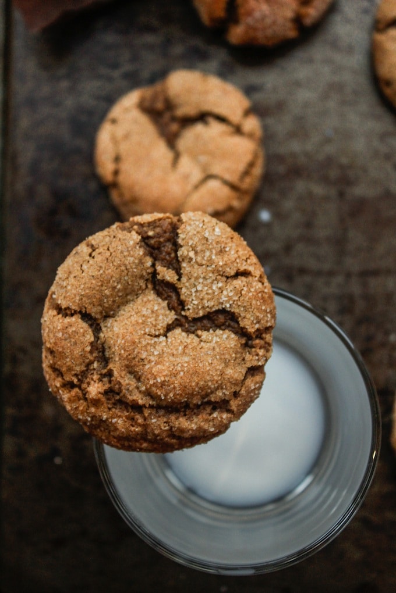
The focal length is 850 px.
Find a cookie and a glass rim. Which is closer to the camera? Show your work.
Cookie: pixel (159, 331), depth ≈ 21.8 cm
Glass rim: pixel (318, 540), depth ≈ 24.7 cm
Depths: 21.8 < 24.7
Answer: cookie
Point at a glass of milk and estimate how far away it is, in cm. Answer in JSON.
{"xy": [263, 462], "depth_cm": 26.3}
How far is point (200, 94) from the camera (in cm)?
29.8
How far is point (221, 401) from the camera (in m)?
0.22
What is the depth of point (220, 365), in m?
0.21
